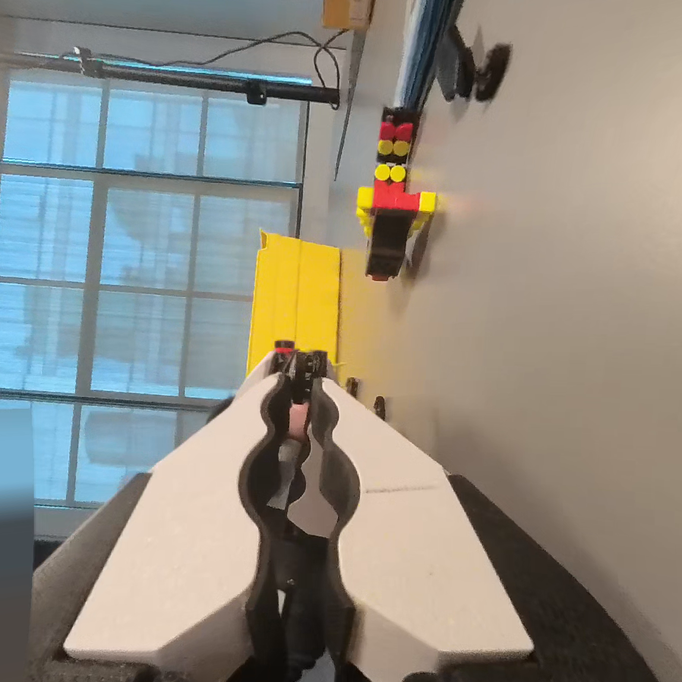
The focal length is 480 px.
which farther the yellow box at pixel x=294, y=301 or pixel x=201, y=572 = yellow box at pixel x=294, y=301
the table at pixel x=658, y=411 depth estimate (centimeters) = 7.6
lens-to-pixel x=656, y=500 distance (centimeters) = 7.3
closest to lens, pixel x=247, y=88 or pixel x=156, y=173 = pixel x=247, y=88
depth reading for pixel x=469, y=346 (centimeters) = 15.8
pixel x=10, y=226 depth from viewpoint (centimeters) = 321.2
